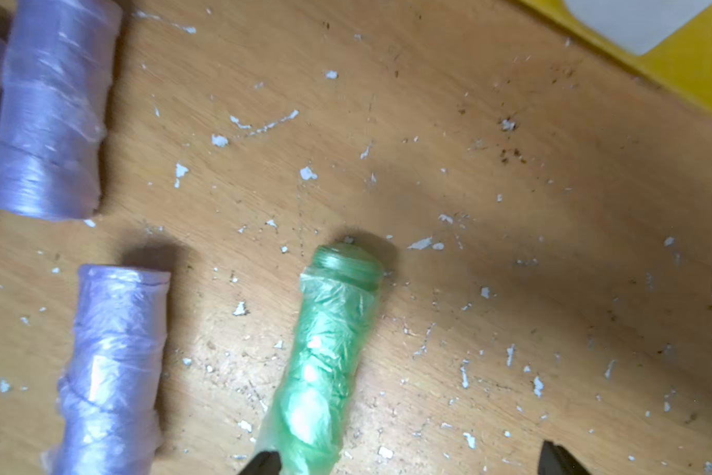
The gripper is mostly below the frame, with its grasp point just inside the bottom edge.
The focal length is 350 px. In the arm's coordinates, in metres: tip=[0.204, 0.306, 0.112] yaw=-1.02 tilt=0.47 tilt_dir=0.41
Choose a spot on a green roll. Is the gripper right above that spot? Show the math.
Green roll: at (304, 422)
Where the gripper would land: (391, 363)
Offset right in the picture ≈ -0.042 m
Offset up in the picture ≈ -0.017 m
Picture right, in the arm's axes = (cos(yaw), sin(yaw)) = (cos(-1.02), sin(-1.02)) = (0.523, -0.852)
Picture up, in the arm's axes = (-sin(yaw), cos(yaw)) = (0.852, 0.523)
Move = offset right * picture right + offset up * picture up = -0.042 * (0.523, -0.852) + (-0.017) * (0.852, 0.523) = (-0.036, 0.027) m
Target = tip + move = (0.204, 0.306) + (-0.036, 0.027) = (0.168, 0.333) m
Distance to move = sqrt((-0.036)^2 + 0.027^2) = 0.045 m
Lined up (within 0.02 m)? 0.045 >= 0.02, so no
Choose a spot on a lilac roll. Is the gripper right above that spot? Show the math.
Lilac roll: at (41, 182)
Where the gripper would land: (391, 363)
Offset right in the picture ≈ -0.161 m
Offset up in the picture ≈ 0.086 m
Picture right, in the arm's axes = (cos(yaw), sin(yaw)) = (cos(-1.02), sin(-1.02)) = (0.523, -0.852)
Picture up, in the arm's axes = (-sin(yaw), cos(yaw)) = (0.852, 0.523)
Move = offset right * picture right + offset up * picture up = -0.161 * (0.523, -0.852) + 0.086 * (0.852, 0.523) = (-0.011, 0.182) m
Target = tip + move = (0.204, 0.306) + (-0.011, 0.182) = (0.193, 0.488) m
Distance to move = sqrt((-0.011)^2 + 0.182^2) = 0.182 m
Lined up (within 0.02 m)? 0.182 >= 0.02, so no
